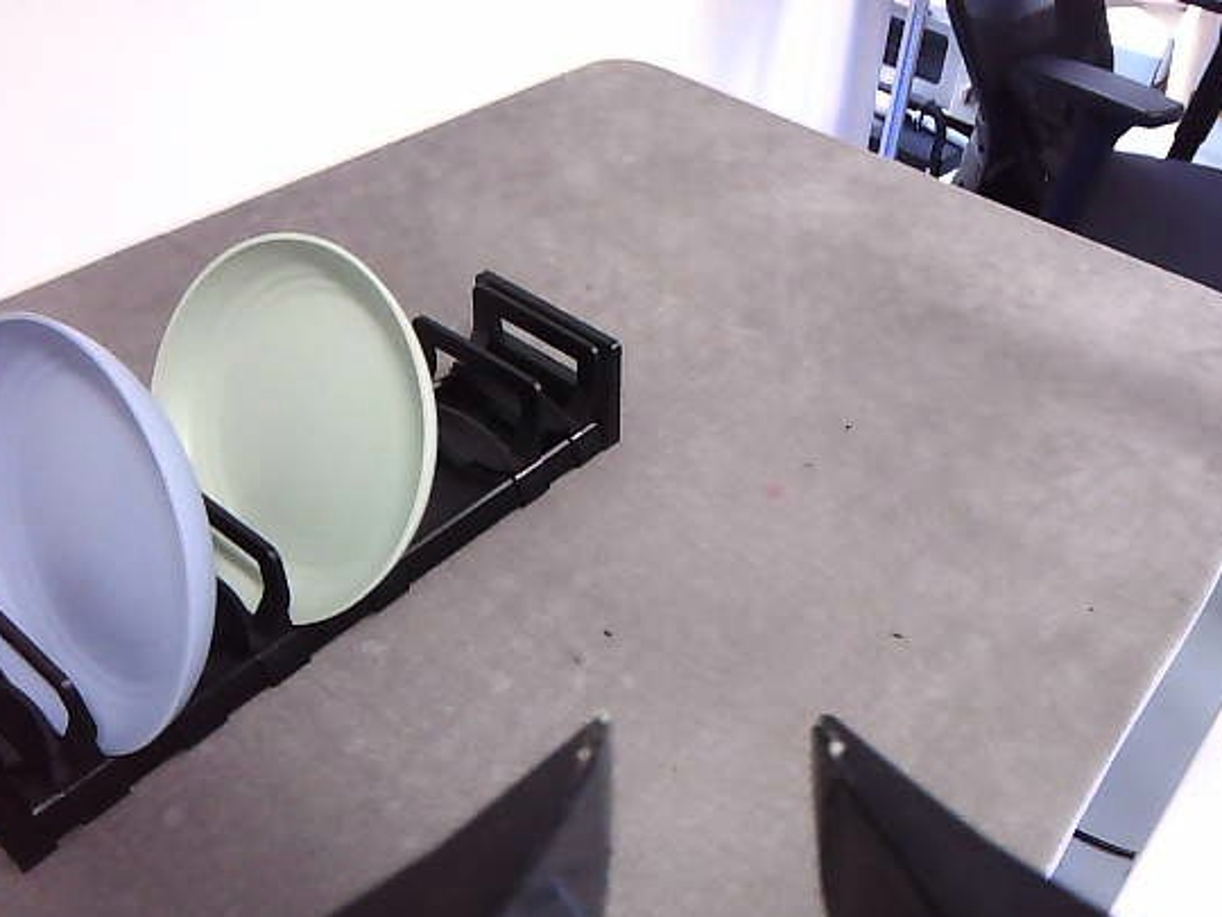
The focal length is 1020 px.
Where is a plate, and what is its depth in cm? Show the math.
Location: (295, 390)
Edges: (210, 262), (401, 549)
Span in pixels = sqrt((401 - 210)**2 + (549 - 262)**2) = 345 px
Real span ~ 18.7 cm
Distance from the camera = focal length * real span / span in pixels = 1020 * 18.7 / 345 = 55.3 cm
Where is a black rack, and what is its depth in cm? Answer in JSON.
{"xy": [526, 413], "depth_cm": 61.4}
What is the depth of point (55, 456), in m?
0.480
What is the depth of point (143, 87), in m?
0.752
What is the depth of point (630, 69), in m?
1.100
